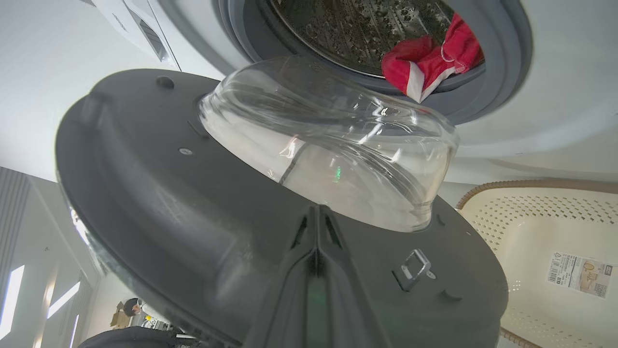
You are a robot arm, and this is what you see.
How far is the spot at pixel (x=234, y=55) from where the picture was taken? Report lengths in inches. Approx. 13.3 inches
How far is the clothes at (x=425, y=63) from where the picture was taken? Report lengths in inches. Approx. 13.6 inches
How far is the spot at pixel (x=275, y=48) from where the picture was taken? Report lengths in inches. Approx. 13.9 inches
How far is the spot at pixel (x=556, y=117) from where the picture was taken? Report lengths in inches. Approx. 9.2 inches
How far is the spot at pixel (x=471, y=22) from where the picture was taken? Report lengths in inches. Approx. 6.8 inches
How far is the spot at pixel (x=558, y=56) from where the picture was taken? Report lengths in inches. Approx. 6.7 inches
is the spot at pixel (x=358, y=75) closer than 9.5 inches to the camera No
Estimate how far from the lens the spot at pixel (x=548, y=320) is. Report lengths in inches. Approx. 15.1 inches
